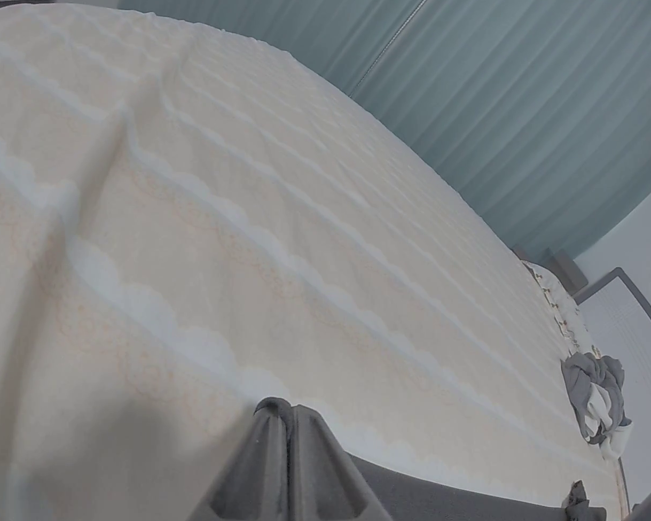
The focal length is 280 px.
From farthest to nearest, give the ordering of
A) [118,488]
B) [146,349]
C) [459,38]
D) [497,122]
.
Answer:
[497,122], [459,38], [146,349], [118,488]

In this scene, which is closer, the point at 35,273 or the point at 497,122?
the point at 35,273

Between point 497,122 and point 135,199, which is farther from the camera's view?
point 497,122

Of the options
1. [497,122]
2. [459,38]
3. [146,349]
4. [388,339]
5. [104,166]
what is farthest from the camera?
[497,122]

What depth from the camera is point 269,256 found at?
0.508 feet

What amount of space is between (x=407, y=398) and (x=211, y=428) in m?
0.12

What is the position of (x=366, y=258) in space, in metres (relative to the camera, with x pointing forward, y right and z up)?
(0.227, 0.034, 0.002)

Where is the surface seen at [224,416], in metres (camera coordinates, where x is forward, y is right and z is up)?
(0.088, -0.036, -0.057)

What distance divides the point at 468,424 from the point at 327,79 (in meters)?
1.52

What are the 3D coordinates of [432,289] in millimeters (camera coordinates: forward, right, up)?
(277, 109, -29)

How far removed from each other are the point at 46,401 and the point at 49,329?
2.4cm

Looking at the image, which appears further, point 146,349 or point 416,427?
point 416,427

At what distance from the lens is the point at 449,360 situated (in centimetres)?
21.7

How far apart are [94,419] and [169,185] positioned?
122 millimetres

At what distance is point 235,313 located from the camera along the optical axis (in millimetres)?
118

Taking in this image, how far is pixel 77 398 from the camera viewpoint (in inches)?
2.31

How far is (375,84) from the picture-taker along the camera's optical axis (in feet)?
4.16

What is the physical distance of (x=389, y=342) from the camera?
178 mm

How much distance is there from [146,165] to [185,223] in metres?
0.05

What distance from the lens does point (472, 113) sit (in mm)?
1265

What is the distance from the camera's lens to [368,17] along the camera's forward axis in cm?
109.4

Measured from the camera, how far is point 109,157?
111mm

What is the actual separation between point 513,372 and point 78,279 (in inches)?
16.92
